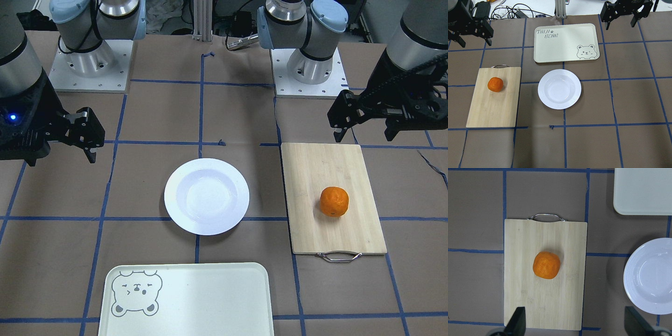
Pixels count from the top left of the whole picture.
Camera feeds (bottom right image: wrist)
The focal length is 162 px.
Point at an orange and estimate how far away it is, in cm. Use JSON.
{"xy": [546, 265], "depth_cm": 41.4}
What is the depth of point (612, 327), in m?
0.512
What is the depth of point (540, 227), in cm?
47.5
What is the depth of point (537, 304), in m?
0.499
